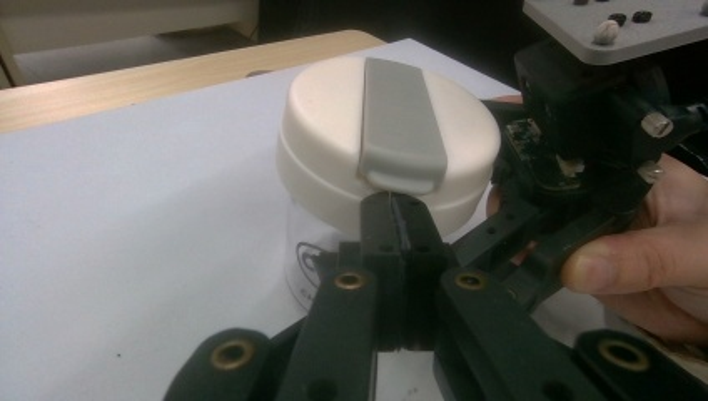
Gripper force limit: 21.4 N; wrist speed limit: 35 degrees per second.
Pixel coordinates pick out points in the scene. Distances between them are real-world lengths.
- how far the point at (219, 197) from the point at (596, 249)
No need to be exact. Don't use digits.
- twenty-one centimetres
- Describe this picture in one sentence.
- A black gripper is in front of a clear container with a white and grey lid on a white surface, while a hand holds another black mechanical part on the right.
- What distance separates the point at (333, 116) from the camera? No need to be exact. Don't use digits.
- twelve centimetres
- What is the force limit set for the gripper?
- 21.4 N
- need distance the point at (324, 301) to the round white lid at (334, 126)
No need to be exact. Don't use digits.
- seven centimetres
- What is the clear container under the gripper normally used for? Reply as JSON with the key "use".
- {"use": "storing things such as food or dry goods"}
- Does the gap between the lens and the round white lid at (334, 126) exceed 6.5 centimetres? Write 1 for yes and 0 for no.
- 1
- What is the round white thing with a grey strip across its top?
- A container's lid
